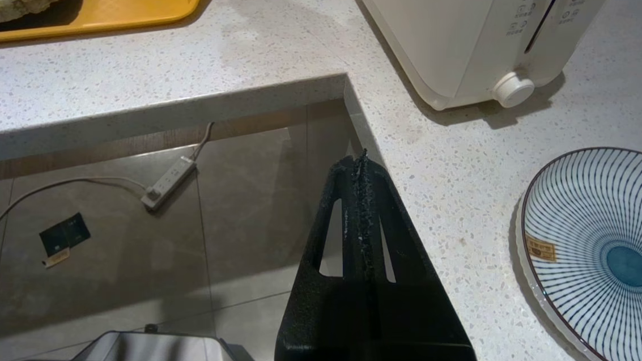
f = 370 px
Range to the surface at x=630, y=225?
28.6 centimetres
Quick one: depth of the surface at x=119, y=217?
120.3 centimetres
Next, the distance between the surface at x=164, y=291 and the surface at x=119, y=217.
30.9 centimetres
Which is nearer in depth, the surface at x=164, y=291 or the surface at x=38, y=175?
The surface at x=164, y=291
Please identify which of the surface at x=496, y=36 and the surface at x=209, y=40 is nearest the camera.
The surface at x=496, y=36
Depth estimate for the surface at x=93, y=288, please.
108.0 centimetres
